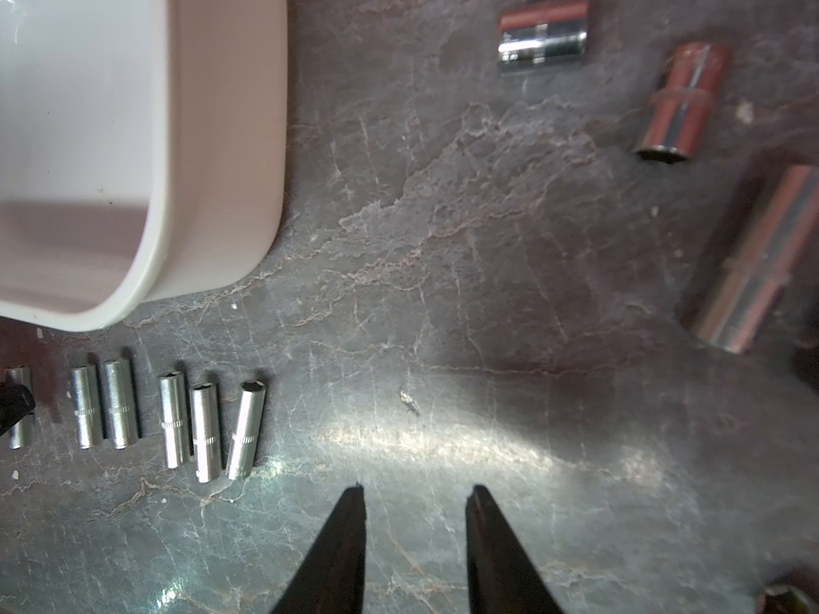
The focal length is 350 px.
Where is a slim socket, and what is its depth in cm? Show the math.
Pixel: (83, 374)
Endpoints: (82, 366), (92, 446)
Apparent size = √((92 - 82)² + (446 - 366)²) = 81 px
Physical size ≈ 4.6 cm
Depth = focal length · physical size / apparent size = 350 · 4.6 / 81 = 19.9 cm
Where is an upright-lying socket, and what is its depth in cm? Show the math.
Pixel: (205, 391)
Endpoints: (203, 383), (209, 481)
Apparent size = √((209 - 203)² + (481 - 383)²) = 98 px
Physical size ≈ 4.7 cm
Depth = focal length · physical size / apparent size = 350 · 4.7 / 98 = 16.8 cm
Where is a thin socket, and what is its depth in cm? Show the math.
Pixel: (254, 389)
Endpoints: (237, 479), (255, 381)
Apparent size = √((255 - 237)² + (479 - 381)²) = 100 px
Physical size ≈ 4.6 cm
Depth = focal length · physical size / apparent size = 350 · 4.6 / 100 = 16.1 cm
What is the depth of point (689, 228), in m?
0.109
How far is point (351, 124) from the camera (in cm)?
14.3
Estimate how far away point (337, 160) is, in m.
0.147
